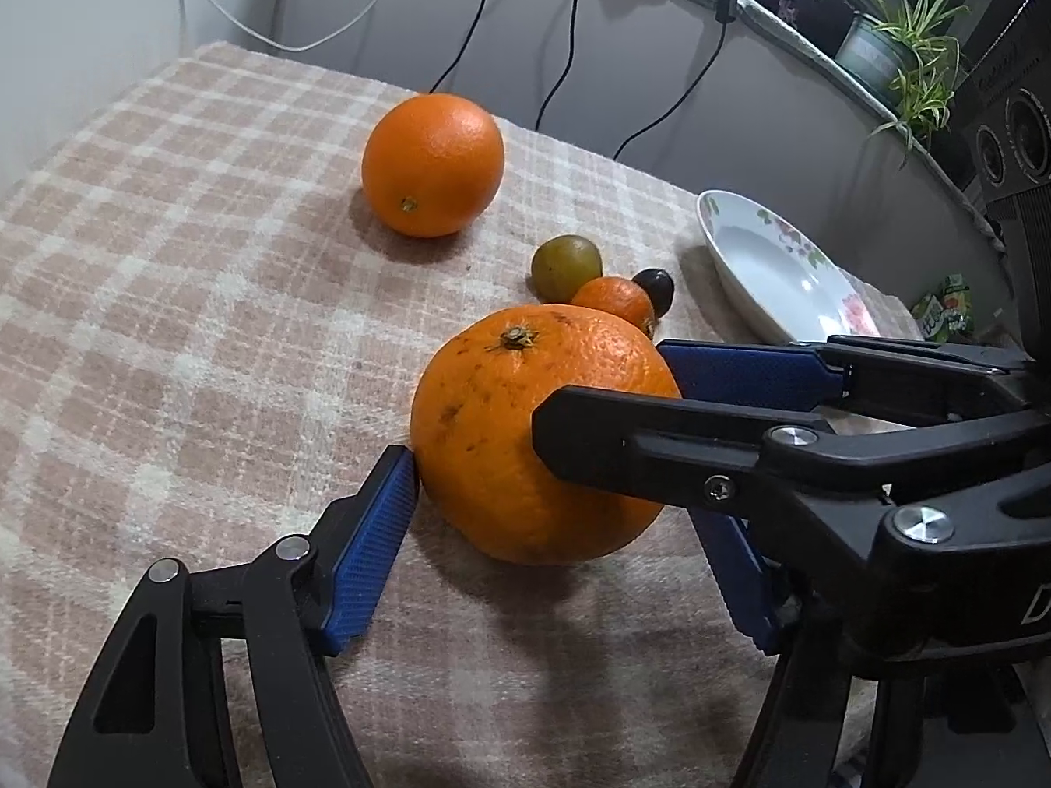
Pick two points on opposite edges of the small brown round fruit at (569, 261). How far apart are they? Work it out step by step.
Physical size ≈ 3.5 cm
Opposite edges: (534, 290), (592, 243)
Size in pixels = √((592 - 534)² + (290 - 243)²) = 75 px
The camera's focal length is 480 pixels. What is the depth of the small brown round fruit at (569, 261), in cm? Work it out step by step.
Depth = focal length · physical size / size in pixels = 480 · 3.5 / 75 = 22.4 cm
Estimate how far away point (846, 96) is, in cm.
49.9
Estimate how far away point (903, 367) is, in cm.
10.5
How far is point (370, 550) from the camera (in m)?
0.08
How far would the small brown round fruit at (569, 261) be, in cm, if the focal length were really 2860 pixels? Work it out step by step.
Depth = focal length · physical size / size in pixels = 2860 · 3.5 / 75 = 133.5 cm
